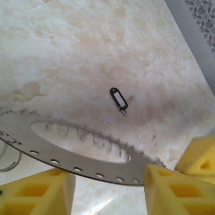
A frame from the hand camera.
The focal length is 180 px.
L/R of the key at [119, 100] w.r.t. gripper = right
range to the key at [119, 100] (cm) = 34
